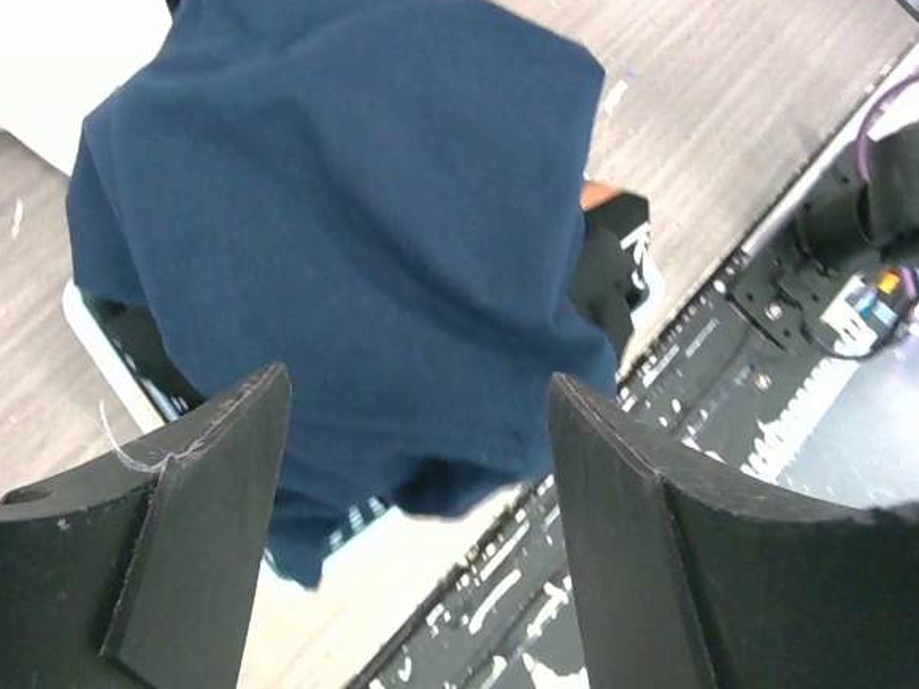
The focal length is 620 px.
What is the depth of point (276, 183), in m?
0.25
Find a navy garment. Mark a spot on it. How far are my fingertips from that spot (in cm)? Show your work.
Where the fingertips would meet: pixel (416, 381), depth ≈ 14.9 cm
Navy garment: pixel (335, 211), depth ≈ 25.5 cm
Forward = object depth - fingertip depth = 25.5 - 14.9 = 10.6 cm
Right of the fingertips ≈ -3.5 cm
Down from the fingertips ≈ -5.7 cm
Straight-line distance = sqrt(forward^2 + right^2 + down^2) = sqrt(10.6^2 + (-3.5)^2 + (-5.7)^2) = 12.5 cm
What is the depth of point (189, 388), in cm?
33.1
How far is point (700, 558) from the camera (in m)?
0.07
